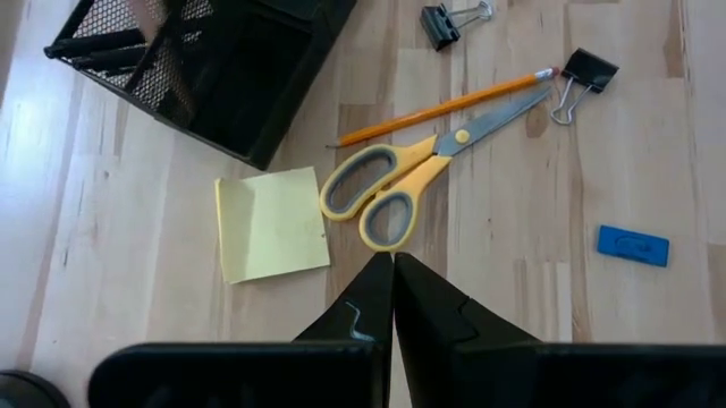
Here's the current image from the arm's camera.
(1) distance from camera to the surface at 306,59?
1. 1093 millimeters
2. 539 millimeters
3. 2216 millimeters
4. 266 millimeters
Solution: 4.
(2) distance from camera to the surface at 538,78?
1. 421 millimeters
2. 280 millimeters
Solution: 2.
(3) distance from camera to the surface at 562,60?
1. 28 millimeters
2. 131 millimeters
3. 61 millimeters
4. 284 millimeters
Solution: 4.
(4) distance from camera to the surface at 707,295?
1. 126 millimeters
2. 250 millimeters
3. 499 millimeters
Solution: 2.
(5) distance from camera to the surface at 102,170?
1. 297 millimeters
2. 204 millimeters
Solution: 1.
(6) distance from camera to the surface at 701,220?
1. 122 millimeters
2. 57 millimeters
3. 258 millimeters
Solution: 3.
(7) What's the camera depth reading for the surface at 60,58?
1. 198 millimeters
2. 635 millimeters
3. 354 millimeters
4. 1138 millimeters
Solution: 1.
